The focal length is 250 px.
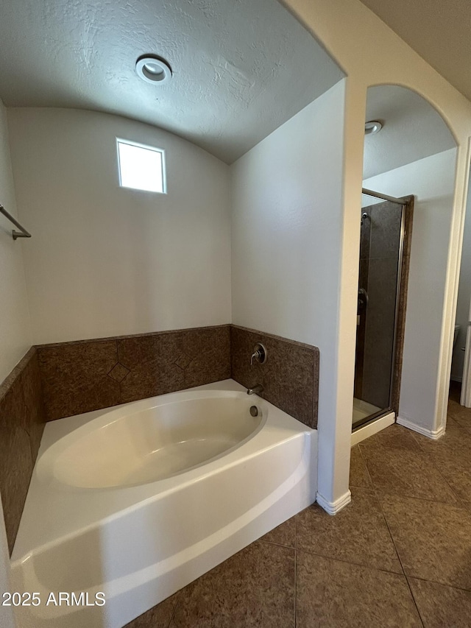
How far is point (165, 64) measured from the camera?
1118 millimetres

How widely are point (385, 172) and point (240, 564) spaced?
112 inches

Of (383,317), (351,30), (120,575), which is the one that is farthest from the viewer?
(383,317)

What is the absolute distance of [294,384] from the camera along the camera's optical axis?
147cm

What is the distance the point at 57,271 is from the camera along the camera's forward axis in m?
1.47

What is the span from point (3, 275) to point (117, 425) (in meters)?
1.05

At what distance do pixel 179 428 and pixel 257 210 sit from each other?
65.4 inches

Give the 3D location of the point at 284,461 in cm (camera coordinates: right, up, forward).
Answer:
(25, -76, 127)

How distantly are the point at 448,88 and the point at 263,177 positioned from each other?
1.21 m

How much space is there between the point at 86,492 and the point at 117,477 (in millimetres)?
589

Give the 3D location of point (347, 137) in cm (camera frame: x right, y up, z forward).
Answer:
(50, 79, 110)

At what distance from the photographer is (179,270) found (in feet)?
6.11

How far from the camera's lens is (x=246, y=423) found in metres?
1.78

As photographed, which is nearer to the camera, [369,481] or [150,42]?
[150,42]

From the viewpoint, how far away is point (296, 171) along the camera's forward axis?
1368mm

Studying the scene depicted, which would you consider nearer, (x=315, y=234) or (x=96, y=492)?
(x=96, y=492)

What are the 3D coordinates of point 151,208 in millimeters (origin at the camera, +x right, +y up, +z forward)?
(-583, 735, 1714)

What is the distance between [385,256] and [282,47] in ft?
5.51

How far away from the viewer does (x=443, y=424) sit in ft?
6.49

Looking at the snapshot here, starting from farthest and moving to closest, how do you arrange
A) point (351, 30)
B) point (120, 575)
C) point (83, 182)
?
point (83, 182) → point (351, 30) → point (120, 575)

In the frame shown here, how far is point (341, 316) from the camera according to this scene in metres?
1.20

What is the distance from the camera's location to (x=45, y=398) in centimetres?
146

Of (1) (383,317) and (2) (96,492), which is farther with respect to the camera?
(1) (383,317)
